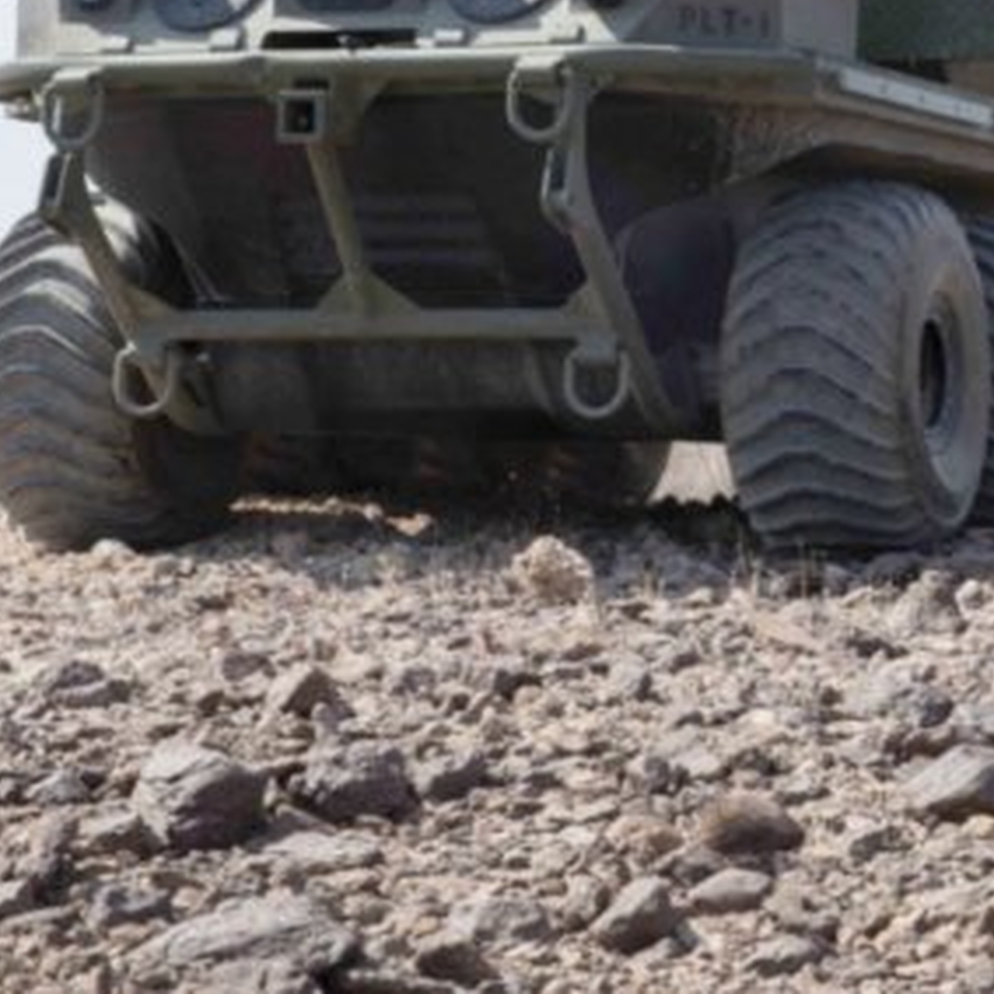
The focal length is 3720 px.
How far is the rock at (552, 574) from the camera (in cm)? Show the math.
Endpoints: (509, 569), (594, 569)
Actual span ≈ 20.4 cm
Apparent span = 594 − 509 = 85 px
Distance from the camera = focal length × actual span / apparent span = 3720 × 20.4 / 85 = 892.8 cm
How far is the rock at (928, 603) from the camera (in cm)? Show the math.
Endpoints: (886, 615), (962, 615)
Actual span ≈ 17.3 cm
Apparent span = 962 − 886 = 76 px
Distance from the camera = focal length × actual span / apparent span = 3720 × 17.3 / 76 = 846.8 cm
